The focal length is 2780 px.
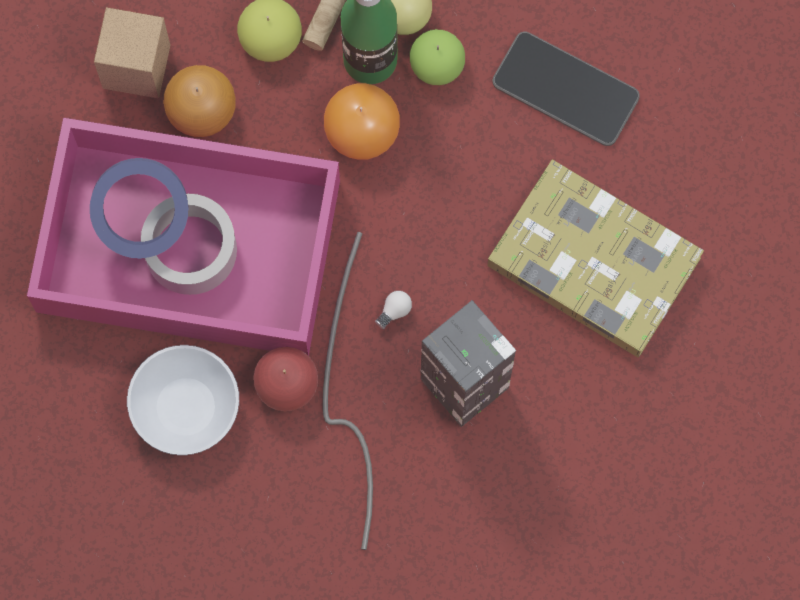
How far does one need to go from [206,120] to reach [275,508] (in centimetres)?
42.5

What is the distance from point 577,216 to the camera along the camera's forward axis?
118.44 inches

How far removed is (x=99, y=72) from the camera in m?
3.02

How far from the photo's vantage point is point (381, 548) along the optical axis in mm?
2956

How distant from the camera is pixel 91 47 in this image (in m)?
3.09

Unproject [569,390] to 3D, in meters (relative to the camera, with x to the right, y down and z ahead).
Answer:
(0.183, 0.098, 2.996)

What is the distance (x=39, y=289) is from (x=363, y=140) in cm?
38.1

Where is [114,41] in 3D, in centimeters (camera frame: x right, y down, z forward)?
(-30.7, -27.8, 299.1)

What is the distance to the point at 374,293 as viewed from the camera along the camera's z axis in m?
3.02

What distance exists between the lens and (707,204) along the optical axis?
9.991ft

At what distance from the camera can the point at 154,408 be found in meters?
2.98

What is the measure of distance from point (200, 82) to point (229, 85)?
0.04m

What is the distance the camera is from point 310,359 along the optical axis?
9.716 ft

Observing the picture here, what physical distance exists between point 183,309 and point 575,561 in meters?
0.50

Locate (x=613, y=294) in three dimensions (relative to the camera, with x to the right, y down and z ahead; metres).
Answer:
(0.229, -0.006, 2.988)

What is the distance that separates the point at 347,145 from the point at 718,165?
0.41 m

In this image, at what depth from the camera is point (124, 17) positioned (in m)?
3.00

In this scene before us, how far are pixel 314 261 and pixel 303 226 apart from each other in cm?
9.4
